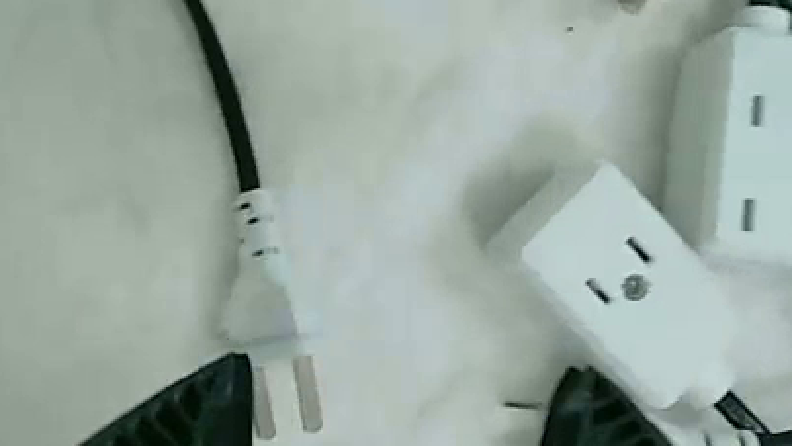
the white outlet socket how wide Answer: ~1.1 inches
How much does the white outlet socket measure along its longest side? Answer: ~2.3 inches
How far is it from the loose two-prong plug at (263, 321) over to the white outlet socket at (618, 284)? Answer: ~2.9 inches
